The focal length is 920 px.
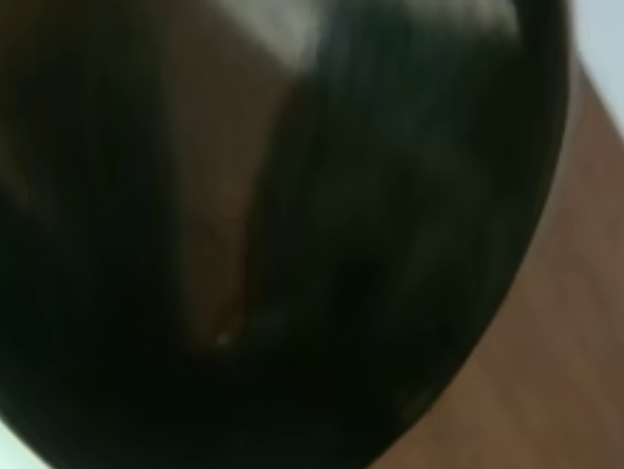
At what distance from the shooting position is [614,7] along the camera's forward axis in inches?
11.23

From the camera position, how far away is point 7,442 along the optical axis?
0.20 m

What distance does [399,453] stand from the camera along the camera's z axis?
24.7 centimetres

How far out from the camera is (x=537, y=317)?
0.924 feet

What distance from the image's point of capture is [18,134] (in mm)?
82
